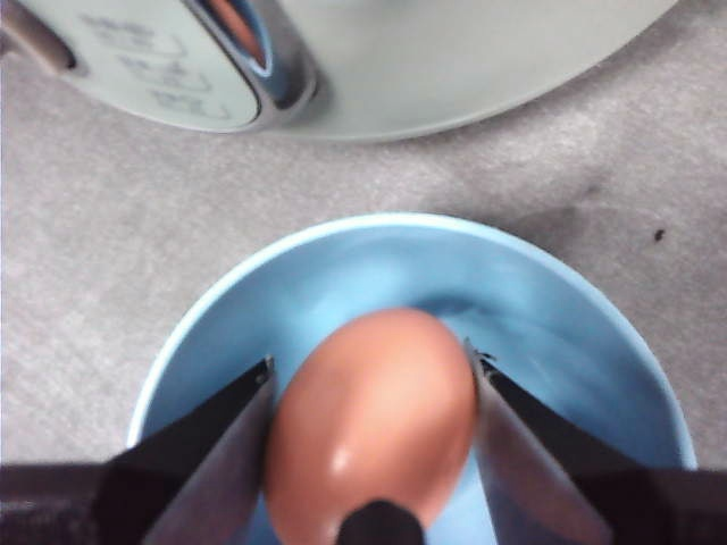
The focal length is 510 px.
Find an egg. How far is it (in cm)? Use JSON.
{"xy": [372, 425], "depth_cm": 9.8}
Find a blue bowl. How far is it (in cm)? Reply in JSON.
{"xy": [503, 294], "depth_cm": 12.7}
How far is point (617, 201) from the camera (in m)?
0.162
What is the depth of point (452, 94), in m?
0.117
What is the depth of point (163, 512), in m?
0.072
